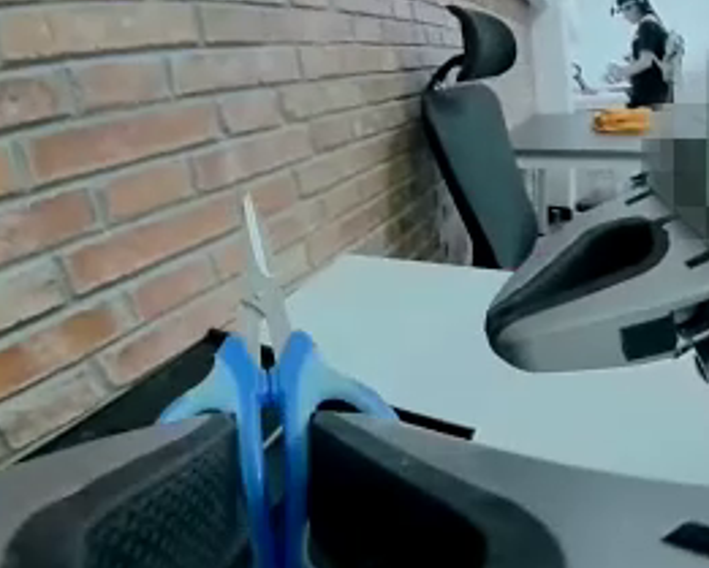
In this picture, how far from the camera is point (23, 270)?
roughly 311 millimetres

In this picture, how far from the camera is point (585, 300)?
roughly 171 millimetres

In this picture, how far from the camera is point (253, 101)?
roughly 532 millimetres

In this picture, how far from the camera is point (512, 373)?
roughly 458 millimetres

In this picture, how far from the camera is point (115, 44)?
roughly 341 millimetres

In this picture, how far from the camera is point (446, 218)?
roughly 1272 millimetres

